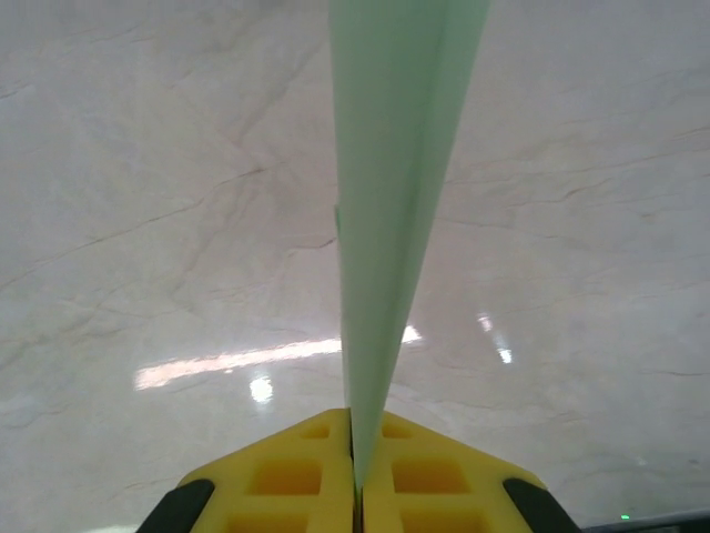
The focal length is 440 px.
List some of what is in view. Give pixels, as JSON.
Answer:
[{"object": "slim pale-green paper plane", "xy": [399, 167]}]

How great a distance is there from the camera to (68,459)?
0.896 ft

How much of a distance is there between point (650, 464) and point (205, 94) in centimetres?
37.5

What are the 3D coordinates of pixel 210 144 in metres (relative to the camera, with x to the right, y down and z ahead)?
(-0.073, -0.064, 0.226)

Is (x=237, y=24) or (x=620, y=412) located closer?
(x=237, y=24)

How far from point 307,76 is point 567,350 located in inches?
8.87

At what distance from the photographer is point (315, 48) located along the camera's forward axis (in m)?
0.217

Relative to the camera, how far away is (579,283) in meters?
0.263

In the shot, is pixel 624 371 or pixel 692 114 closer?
pixel 692 114

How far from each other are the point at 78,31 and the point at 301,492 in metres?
0.238

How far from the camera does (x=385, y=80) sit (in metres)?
0.110

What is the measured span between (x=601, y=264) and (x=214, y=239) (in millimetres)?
227

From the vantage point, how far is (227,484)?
62mm

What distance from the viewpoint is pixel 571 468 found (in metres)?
0.302

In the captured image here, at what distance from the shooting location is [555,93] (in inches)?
9.08

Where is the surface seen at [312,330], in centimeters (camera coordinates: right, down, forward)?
(-2.2, 3.7, 26.0)

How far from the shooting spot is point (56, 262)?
238 millimetres
